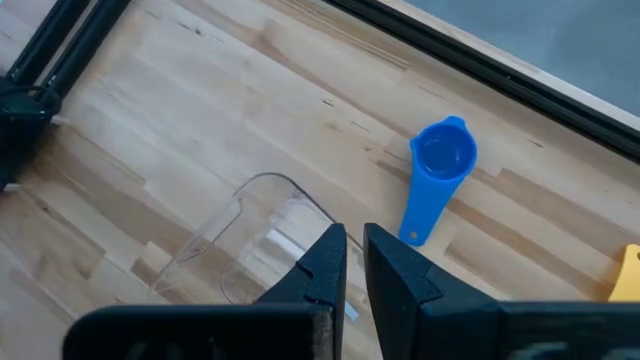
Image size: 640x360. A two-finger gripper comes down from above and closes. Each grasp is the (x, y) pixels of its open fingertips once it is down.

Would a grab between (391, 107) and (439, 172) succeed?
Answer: No

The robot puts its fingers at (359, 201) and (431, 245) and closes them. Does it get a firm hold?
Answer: No

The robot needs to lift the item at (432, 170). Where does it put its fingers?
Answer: [[407, 137], [454, 206]]

